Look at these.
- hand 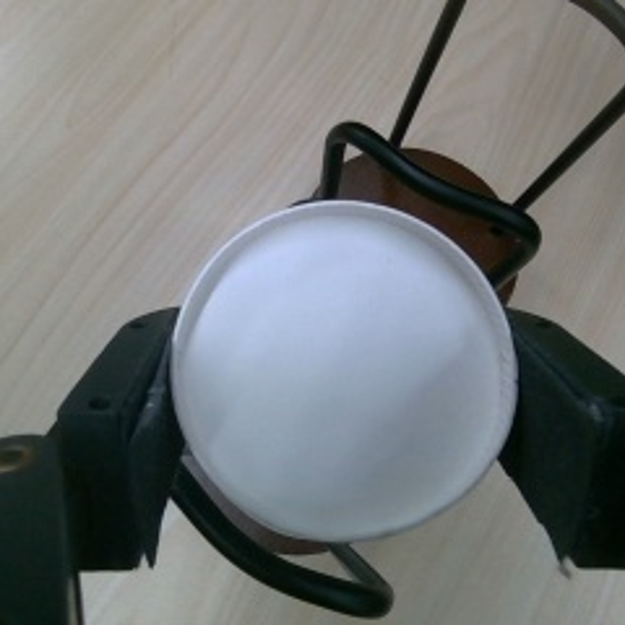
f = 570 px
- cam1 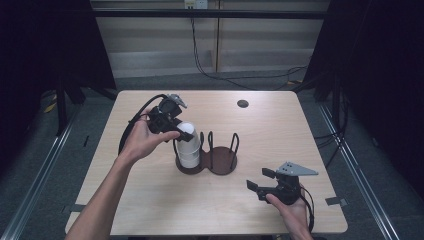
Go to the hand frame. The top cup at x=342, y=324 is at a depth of 84 mm.
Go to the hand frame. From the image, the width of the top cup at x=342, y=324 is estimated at 50 mm.
